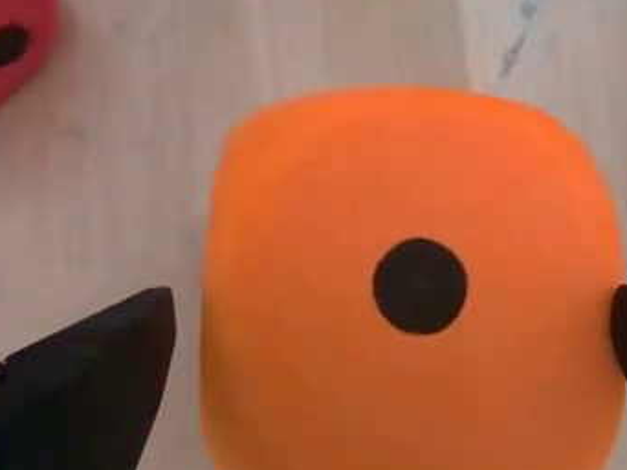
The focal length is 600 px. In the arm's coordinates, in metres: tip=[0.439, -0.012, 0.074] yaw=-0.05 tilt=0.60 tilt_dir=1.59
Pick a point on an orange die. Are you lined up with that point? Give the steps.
Orange die: at (407, 303)
Going straight down, the gripper lands at: (393, 315)
Error right in the picture ≈ 0.002 m
Error up in the picture ≈ 0.001 m
Picture right, in the arm's axes = (cos(yaw), sin(yaw)) = (cos(-0.05), sin(-0.05)) = (0.999, -0.050)
Picture up, in the arm's axes = (-sin(yaw), cos(yaw)) = (0.050, 0.999)
Move = error right × picture right + error up × picture up = 0.002 × (0.999, -0.050) + 0.001 × (0.050, 0.999) = (0.002, 0.001) m
Target = tip + move = (0.439, -0.012) + (0.002, 0.001) = (0.441, -0.011) m
Length of the move = √(0.002² + 0.001²) = 0.002 m
Lined up (within 0.02 m)? 0.002 < 0.02, so yes
